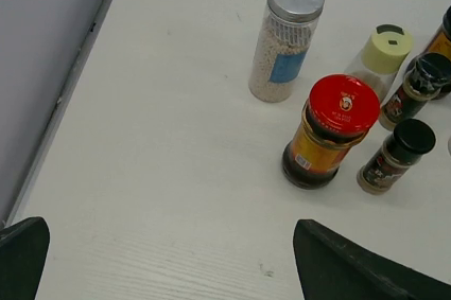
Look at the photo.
which way to nudge the arm for the silver-lidded jar at pixel <285, 40>, left or right -> Right.
How far must the jaws travel forward to reach the level of the silver-lidded jar at pixel <285, 40>? -> 12.3 inches.
